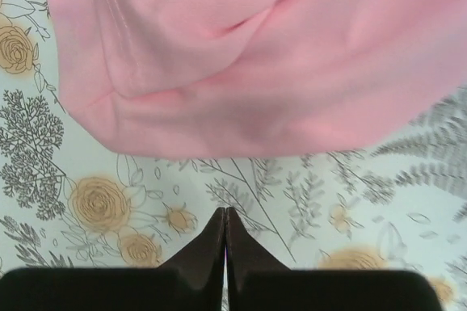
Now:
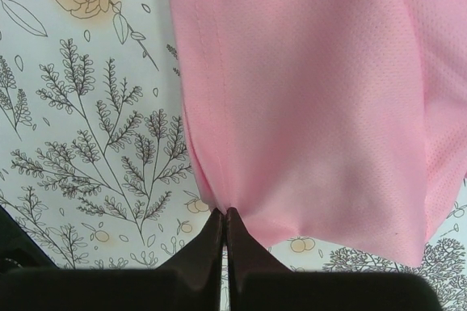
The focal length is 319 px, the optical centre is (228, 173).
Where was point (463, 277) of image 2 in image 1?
out of view
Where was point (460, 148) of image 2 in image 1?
out of view
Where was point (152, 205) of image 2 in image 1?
out of view
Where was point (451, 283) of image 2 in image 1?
out of view
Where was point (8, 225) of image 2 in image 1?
out of view
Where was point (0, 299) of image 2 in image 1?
on the gripper
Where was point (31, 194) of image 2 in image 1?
out of view
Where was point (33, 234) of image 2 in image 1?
out of view
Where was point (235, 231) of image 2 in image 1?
on the gripper
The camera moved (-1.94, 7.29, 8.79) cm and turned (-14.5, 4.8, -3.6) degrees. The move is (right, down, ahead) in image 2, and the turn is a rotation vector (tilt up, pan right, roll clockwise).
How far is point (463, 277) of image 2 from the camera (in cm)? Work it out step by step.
Match in image 1: out of view, so can't triangulate
Depth by eye ≈ 20.6 cm
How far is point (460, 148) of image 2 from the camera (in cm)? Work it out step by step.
Match in image 1: out of view, so can't triangulate
Depth by eye ≈ 15.5 cm
